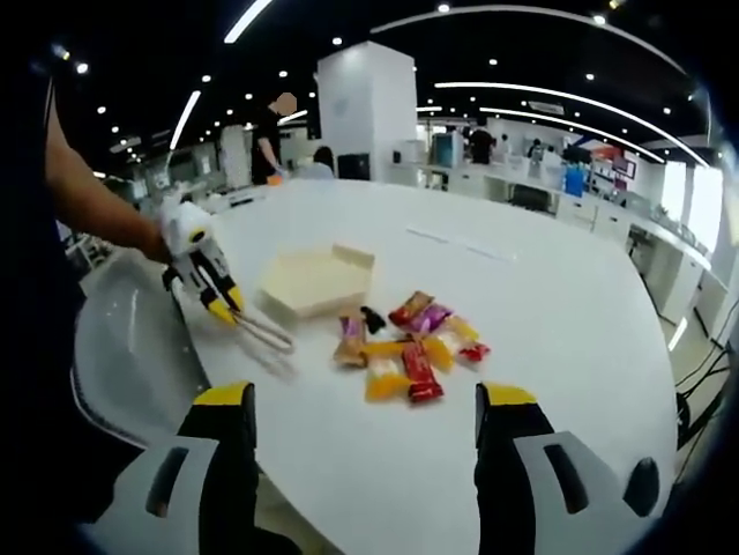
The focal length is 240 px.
1. How much further from the camera does pixel (498, 161) appear to be than the white table near (555, 346)? [cm] Leave out the unit.
433
2. Is it pixel (505, 319) or pixel (367, 94) that's farther from the camera?
pixel (367, 94)
3. distance from camera to pixel (529, 133)? [cm] Leave out the unit.
452
